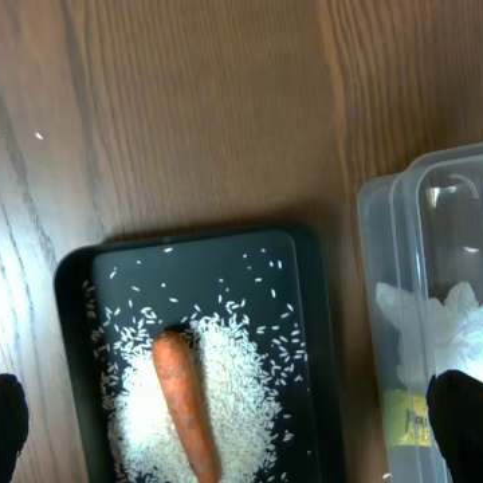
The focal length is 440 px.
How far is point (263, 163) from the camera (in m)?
0.340
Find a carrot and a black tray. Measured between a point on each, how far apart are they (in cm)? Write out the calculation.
Carrot: pixel (172, 357), depth ≈ 31.8 cm
Black tray: pixel (204, 260), depth ≈ 33.9 cm
Difference in the image plane ≈ 7.3 cm
Depth difference = 33.9 − 31.8 = 2.1 cm
Straight-line distance = √(difference in the image plane² + depth difference²) = √(7.3² + 2.1²) = 7.6 cm
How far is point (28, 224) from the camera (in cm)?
32.3
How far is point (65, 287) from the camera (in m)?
0.314
